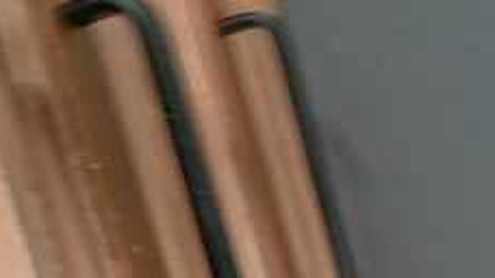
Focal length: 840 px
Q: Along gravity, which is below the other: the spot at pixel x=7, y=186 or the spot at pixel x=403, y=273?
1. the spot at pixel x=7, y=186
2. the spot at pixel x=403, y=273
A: 2. the spot at pixel x=403, y=273
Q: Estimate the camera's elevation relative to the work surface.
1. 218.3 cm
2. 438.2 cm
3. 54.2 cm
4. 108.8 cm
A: 3. 54.2 cm
